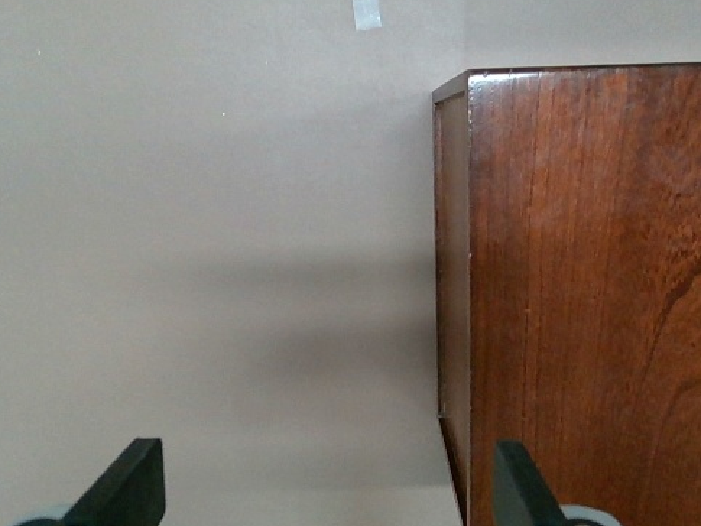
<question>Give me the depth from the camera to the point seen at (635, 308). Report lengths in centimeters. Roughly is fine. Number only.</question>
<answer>36</answer>
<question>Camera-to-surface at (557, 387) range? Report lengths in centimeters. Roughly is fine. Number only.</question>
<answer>37</answer>
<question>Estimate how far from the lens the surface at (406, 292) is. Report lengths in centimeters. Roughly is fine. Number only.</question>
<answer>57</answer>
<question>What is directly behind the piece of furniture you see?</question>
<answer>A plain pale wall</answer>
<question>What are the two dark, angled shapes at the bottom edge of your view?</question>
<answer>They look like the fingers of my own gripper.</answer>
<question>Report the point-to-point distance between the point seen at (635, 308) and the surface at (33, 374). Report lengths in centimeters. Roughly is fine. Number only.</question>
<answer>59</answer>
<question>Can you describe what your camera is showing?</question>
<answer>A glossy reddish-brown wooden piece of furniture stands on the right against a plain greyish wall with a small pale strip at the top, and two dark gripper fingers show at the bottom.</answer>
